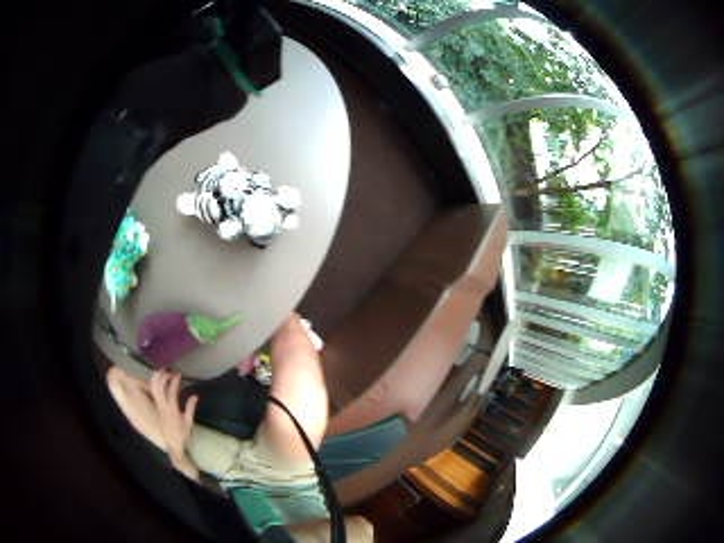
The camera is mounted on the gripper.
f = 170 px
how much behind the spot at pixel (302, 247) is the spot at pixel (521, 236)
I need it in centimetres. Format: JSON
Answer: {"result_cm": 94.0}
Please report the distance between the lens and the spot at pixel (220, 340). I need it in centimetres. Format: JSON
Answer: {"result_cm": 23.1}
Depth-wise, the spot at pixel (322, 231) or the spot at pixel (403, 324): which comes first? Format: JSON
Answer: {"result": "spot at pixel (322, 231)"}
Check if the spot at pixel (345, 175) is closer to camera than the spot at pixel (433, 240). Format: JSON
Answer: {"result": true}
The spot at pixel (403, 324) is how far from the spot at pixel (521, 236) (centimetres)? Format: JSON
Answer: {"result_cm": 151.3}
What's the distance between the spot at pixel (220, 340) and the spot at pixel (302, 247) (centimetres)? Format: JSON
Answer: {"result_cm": 23.8}
